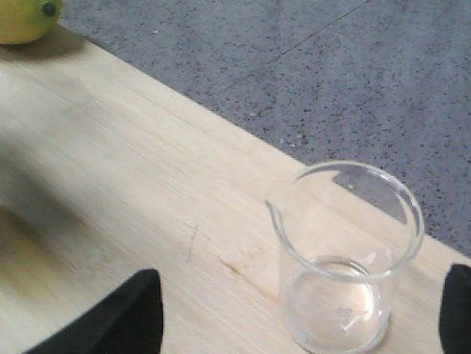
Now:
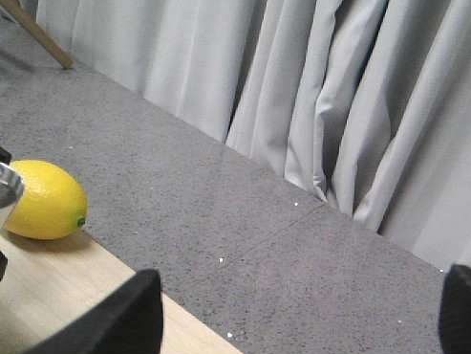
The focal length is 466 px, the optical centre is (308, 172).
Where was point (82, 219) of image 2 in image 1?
[50, 5]
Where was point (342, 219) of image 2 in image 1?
out of view
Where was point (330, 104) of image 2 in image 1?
out of view
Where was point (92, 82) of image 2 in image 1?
out of view
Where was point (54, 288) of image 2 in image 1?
[32, 100]
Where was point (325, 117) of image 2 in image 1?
out of view
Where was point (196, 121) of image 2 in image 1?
out of view
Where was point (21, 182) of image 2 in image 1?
out of view
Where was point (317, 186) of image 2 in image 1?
out of view
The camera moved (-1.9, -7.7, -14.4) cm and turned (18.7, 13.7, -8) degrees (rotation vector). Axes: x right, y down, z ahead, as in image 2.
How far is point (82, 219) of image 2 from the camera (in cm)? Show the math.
In image 1: (50, 5)
Lens distortion: small
Corrected for the turn = (50, 5) rotated by (-18.7, -13.7, 8) degrees = (-72, 105)
Parallax in x = -72 - 82 = -154 px
Pixels from centre = -72 - 308 = -380 px
Depth = (focal length · move right - pixels from centre · move ahead) / parallax = (466 · (-1.9) - (-380) · (-14.4)) / (-154) = (-885.4 - 5472) / (-154) = -6357.4 / (-154) = 41.3 cm
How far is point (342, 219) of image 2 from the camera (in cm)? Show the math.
In image 1: out of view, so can't triangulate
Depth ≈ 66.9 cm
